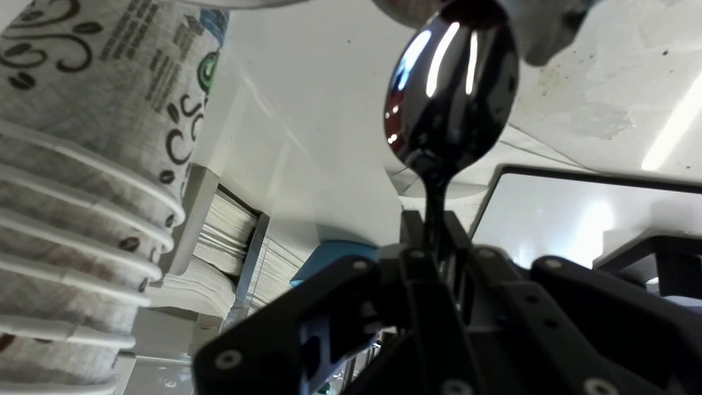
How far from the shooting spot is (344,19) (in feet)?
0.663

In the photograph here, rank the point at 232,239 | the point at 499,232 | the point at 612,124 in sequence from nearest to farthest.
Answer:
the point at 612,124
the point at 499,232
the point at 232,239

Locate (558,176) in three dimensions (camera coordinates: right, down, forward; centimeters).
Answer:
(14.6, -1.6, 28.9)

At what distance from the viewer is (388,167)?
33.3cm

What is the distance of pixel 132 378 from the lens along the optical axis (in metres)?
0.553

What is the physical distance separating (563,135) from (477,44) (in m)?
0.152

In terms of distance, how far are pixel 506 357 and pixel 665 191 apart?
0.868ft

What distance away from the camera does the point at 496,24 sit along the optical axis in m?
0.124

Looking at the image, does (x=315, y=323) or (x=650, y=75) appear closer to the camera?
(x=315, y=323)

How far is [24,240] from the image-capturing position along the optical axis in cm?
11.0

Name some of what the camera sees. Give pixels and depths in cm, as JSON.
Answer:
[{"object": "spoon", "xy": [452, 96], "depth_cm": 13.7}]

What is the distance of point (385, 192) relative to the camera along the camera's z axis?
0.381 metres

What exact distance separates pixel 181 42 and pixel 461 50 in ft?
0.350

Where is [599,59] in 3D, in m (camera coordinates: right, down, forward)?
(0.117, -0.067, 0.192)

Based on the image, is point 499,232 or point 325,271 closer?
point 325,271

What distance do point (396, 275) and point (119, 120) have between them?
0.103 meters

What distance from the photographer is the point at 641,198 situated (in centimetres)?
29.2

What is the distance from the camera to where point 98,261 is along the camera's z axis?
123 millimetres
